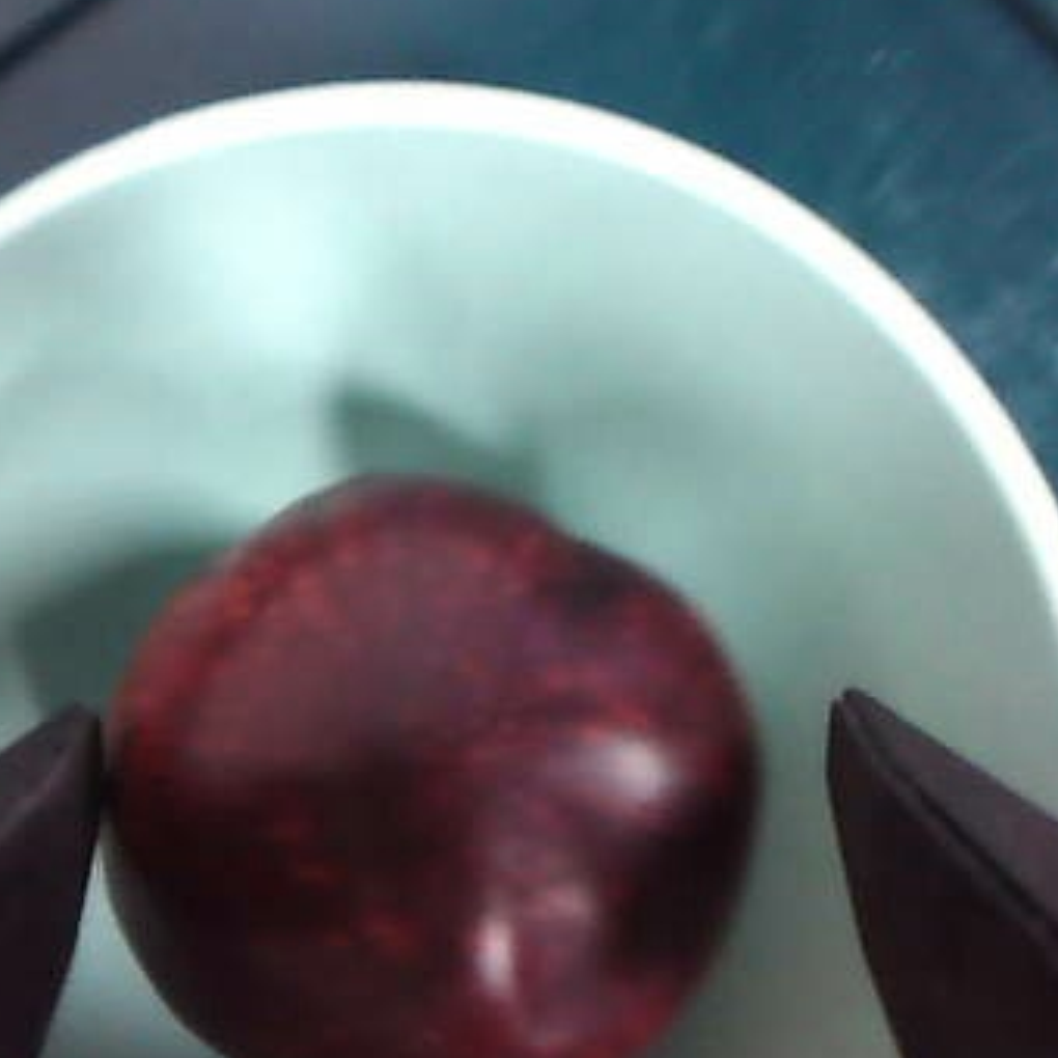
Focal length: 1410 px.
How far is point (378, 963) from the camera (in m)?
0.096
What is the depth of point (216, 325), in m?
0.154
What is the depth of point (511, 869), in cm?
9.6
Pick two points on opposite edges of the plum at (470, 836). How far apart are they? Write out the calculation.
Actual span ~ 5.1 cm
Edge pixels: (132, 657), (712, 965)
Span in pixels = sqrt((712 - 132)**2 + (965 - 657)**2) = 657 px
